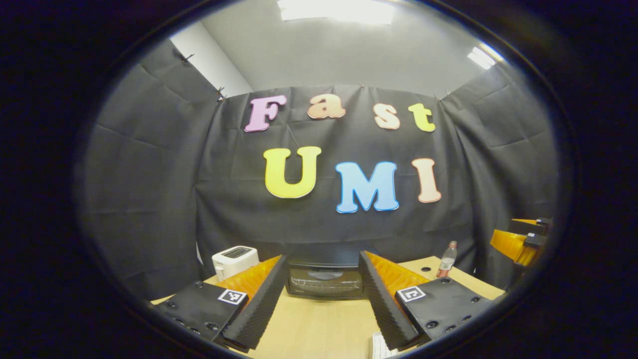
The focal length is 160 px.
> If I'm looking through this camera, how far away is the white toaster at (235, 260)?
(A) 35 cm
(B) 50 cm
(B) 50 cm
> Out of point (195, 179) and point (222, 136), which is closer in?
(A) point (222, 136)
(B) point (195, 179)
(B) point (195, 179)
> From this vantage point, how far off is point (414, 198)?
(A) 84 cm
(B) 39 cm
(A) 84 cm
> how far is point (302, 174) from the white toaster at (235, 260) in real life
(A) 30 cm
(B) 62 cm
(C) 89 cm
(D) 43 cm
(B) 62 cm
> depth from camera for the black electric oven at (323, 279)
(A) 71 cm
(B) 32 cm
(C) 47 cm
(C) 47 cm
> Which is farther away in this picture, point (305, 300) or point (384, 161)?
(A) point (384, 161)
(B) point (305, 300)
(A) point (384, 161)
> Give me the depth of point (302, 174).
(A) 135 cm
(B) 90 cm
(B) 90 cm
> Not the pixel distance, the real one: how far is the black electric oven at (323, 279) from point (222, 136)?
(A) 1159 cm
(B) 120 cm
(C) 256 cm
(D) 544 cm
(B) 120 cm
